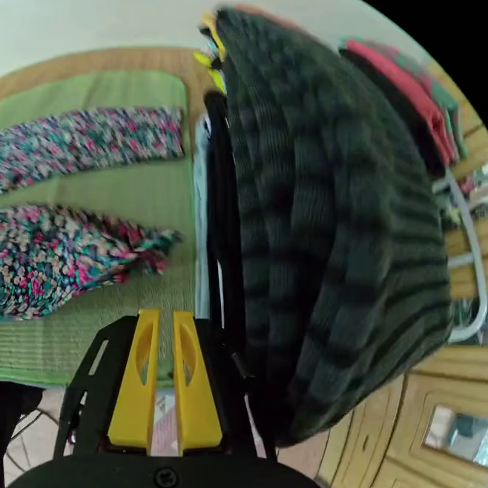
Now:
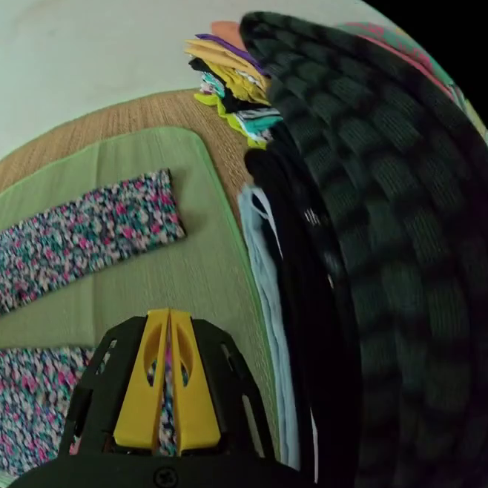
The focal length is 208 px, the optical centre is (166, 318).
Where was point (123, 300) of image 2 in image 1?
[119, 192]
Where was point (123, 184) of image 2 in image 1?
[138, 109]
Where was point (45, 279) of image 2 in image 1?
[46, 167]
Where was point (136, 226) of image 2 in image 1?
[142, 142]
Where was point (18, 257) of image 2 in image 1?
[20, 150]
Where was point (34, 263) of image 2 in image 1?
[36, 155]
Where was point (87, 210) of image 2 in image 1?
[100, 121]
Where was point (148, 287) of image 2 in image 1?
[143, 186]
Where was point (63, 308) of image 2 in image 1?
[60, 192]
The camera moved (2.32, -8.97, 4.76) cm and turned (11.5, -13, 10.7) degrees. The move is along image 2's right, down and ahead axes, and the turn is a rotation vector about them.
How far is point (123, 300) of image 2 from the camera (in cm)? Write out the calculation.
Same point in image 1: (119, 192)
Lens distortion: too large to triangulate
Estimated depth ~ 25.3 cm
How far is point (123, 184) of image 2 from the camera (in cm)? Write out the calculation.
Same point in image 1: (138, 109)
Lens distortion: too large to triangulate
Estimated depth ~ 30.1 cm
